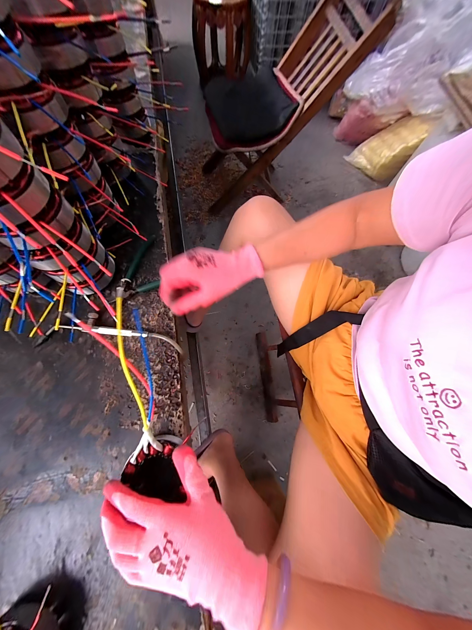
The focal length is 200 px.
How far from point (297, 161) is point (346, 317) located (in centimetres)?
124.3

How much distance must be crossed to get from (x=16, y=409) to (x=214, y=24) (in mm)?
1868

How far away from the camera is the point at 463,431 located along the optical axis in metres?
0.154

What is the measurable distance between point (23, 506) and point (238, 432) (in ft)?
2.073

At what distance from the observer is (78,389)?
1.001 ft

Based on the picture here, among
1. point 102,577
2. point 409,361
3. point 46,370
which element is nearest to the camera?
point 409,361

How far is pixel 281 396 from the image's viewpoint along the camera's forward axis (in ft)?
2.722

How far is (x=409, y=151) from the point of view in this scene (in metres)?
1.009

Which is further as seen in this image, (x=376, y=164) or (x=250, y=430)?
(x=376, y=164)

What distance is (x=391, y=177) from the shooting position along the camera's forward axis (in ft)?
3.802

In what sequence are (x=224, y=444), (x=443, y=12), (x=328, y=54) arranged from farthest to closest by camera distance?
(x=443, y=12) > (x=328, y=54) > (x=224, y=444)

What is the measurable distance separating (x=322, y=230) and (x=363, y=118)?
127.6cm

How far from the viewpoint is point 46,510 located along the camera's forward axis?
0.840ft

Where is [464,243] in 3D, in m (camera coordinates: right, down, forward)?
(0.185, -0.058, 0.164)

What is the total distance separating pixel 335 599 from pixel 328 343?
0.958 ft

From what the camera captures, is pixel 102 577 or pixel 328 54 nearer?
pixel 102 577

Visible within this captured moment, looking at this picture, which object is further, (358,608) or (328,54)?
(328,54)

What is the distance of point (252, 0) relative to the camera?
1.073 m

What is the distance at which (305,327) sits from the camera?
0.401m

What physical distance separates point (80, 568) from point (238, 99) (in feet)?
4.174

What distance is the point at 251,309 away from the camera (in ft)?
3.129

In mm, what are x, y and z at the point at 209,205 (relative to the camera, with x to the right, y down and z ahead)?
(-147, -592, 1104)

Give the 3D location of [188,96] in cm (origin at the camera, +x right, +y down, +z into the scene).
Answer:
(-28.8, -131.3, 122.9)
